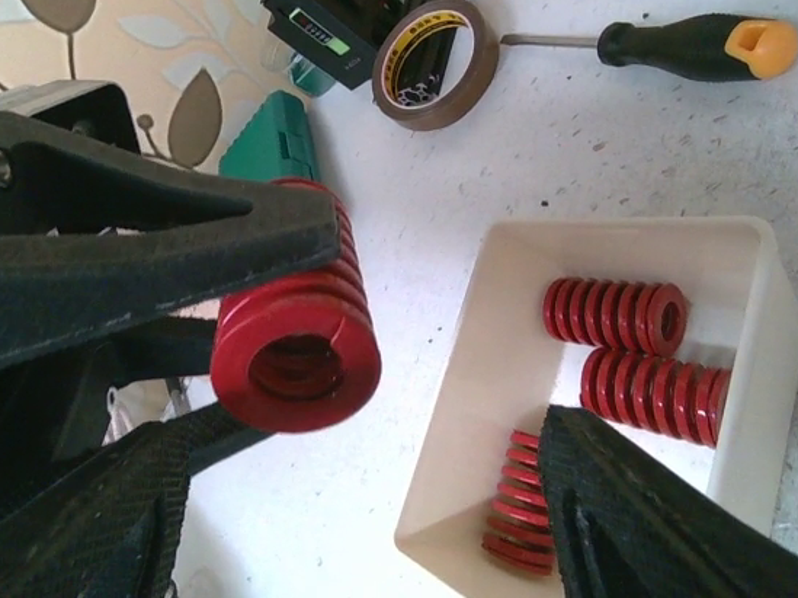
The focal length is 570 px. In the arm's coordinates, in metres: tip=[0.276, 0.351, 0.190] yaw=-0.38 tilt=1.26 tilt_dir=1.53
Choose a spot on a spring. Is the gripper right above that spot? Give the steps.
Spring: pixel (297, 352)
Going straight down, the gripper lands at: (736, 563)
Gap right in the image ≈ -0.009 m
Gap up in the image ≈ 0.017 m
Image right, in the arm's axes = (cos(yaw), sin(yaw)) = (cos(-0.38), sin(-0.38)) = (0.929, -0.371)
Image up, in the arm's axes = (-sin(yaw), cos(yaw)) = (0.371, 0.929)
Move = gap right · image right + gap up · image up = -0.009 · (0.929, -0.371) + 0.017 · (0.371, 0.929) = (-0.002, 0.019) m
New position = tip + move = (0.276, 0.351) + (-0.002, 0.019) = (0.274, 0.370) m
Length of the move = √((-0.002)² + 0.019²) = 0.019 m
Lined up (within 0.02 m)? 0.019 < 0.02, so yes
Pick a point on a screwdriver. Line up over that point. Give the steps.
Screwdriver: pixel (679, 45)
Going straight down, the gripper lands at: (736, 563)
Gap right in the image ≈ 0.064 m (as if seen from straight overhead; perspective puts the point's pixel left of the landing spot)
Gap up in the image ≈ 0.207 m
Image right, in the arm's axes = (cos(yaw), sin(yaw)) = (cos(-0.38), sin(-0.38)) = (0.929, -0.371)
Image up, in the arm's axes = (-sin(yaw), cos(yaw)) = (0.371, 0.929)
Move = gap right · image right + gap up · image up = 0.064 · (0.929, -0.371) + 0.207 · (0.371, 0.929) = (0.136, 0.169) m
New position = tip + move = (0.276, 0.351) + (0.136, 0.169) = (0.412, 0.520) m
Length of the move = √(0.136² + 0.169²) = 0.217 m
Lined up before moving (within 0.02 m)? 0.217 ≥ 0.02, so no
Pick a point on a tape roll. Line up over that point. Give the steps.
Tape roll: pixel (432, 63)
Going straight down, the gripper lands at: (736, 563)
Gap right in the image ≈ -0.079 m
Gap up in the image ≈ 0.347 m
Image right, in the arm's axes = (cos(yaw), sin(yaw)) = (cos(-0.38), sin(-0.38)) = (0.929, -0.371)
Image up, in the arm's axes = (-sin(yaw), cos(yaw)) = (0.371, 0.929)
Move = gap right · image right + gap up · image up = -0.079 · (0.929, -0.371) + 0.347 · (0.371, 0.929) = (0.055, 0.352) m
New position = tip + move = (0.276, 0.351) + (0.055, 0.352) = (0.331, 0.703) m
Length of the move = √(0.055² + 0.352²) = 0.356 m
Lined up before moving (within 0.02 m)? 0.356 ≥ 0.02, so no
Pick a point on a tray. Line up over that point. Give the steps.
Tray: pixel (468, 396)
Going straight down, the gripper lands at: (736, 563)
Gap right in the image ≈ -0.063 m
Gap up in the image ≈ 0.062 m
Image right, in the arm's axes = (cos(yaw), sin(yaw)) = (cos(-0.38), sin(-0.38)) = (0.929, -0.371)
Image up, in the arm's axes = (-sin(yaw), cos(yaw)) = (0.371, 0.929)
Move = gap right · image right + gap up · image up = -0.063 · (0.929, -0.371) + 0.062 · (0.371, 0.929) = (-0.036, 0.081) m
New position = tip + move = (0.276, 0.351) + (-0.036, 0.081) = (0.240, 0.432) m
Length of the move = √((-0.036)² + 0.081²) = 0.089 m
Lined up before moving (within 0.02 m)? 0.089 ≥ 0.02, so no
